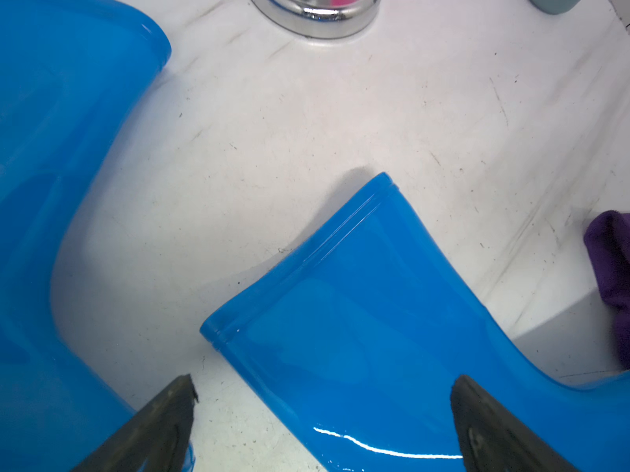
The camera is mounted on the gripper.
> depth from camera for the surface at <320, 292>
184 millimeters
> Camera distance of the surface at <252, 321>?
172 millimeters
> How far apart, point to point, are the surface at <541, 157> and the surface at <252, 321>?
312 millimeters
